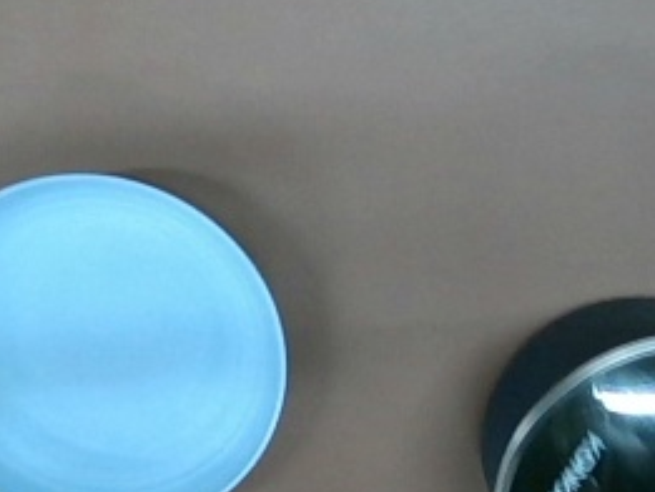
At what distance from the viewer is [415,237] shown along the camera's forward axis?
49.5 centimetres

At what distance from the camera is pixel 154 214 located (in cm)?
49.3

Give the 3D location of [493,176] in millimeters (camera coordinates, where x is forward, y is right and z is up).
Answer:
(488, 82, 34)

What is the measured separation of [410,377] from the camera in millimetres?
512

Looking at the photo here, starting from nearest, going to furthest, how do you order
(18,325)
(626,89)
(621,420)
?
(621,420), (626,89), (18,325)

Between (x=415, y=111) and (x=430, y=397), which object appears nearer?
(x=415, y=111)

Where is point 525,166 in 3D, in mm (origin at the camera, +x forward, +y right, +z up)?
(486, 97, 38)

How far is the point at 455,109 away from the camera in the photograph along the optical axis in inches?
18.92

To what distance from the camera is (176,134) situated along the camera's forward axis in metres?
0.488

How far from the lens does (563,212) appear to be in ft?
1.608

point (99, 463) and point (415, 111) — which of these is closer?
point (415, 111)

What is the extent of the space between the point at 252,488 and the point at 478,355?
5.64 inches

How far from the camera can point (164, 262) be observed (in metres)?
0.500

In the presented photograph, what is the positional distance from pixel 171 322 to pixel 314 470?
113 millimetres

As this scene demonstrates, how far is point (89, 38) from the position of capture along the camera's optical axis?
478 mm

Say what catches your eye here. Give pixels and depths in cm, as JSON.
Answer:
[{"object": "blue plate", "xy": [94, 352], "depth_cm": 51.2}]

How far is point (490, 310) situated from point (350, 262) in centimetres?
7.6

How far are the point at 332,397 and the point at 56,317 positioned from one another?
0.500 feet
